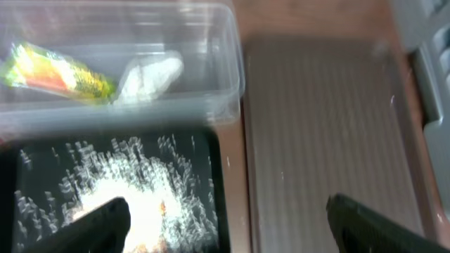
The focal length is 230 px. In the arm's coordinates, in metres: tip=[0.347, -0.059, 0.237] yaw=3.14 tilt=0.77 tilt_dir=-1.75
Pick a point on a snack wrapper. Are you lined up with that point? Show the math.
Snack wrapper: pixel (39, 69)
Spot straight below the gripper: (196, 199)
Offset right in the image ≈ -0.226 m
Offset up in the image ≈ 0.170 m
Image right, in the arm's axes = (cos(yaw), sin(yaw)) = (cos(3.14), sin(3.14)) = (-1.000, 0.002)
Image up, in the arm's axes = (-sin(yaw), cos(yaw)) = (-0.002, -1.000)
Move = offset right · image right + offset up · image up = -0.226 · (-1.000, 0.002) + 0.170 · (-0.002, -1.000) = (0.226, -0.170) m
Target = tip + move = (0.347, -0.059) + (0.226, -0.170) = (0.573, -0.229) m
Length of the move = √(0.226² + (-0.170)²) = 0.283 m
Lined up (within 0.02 m)? 0.283 ≥ 0.02, so no
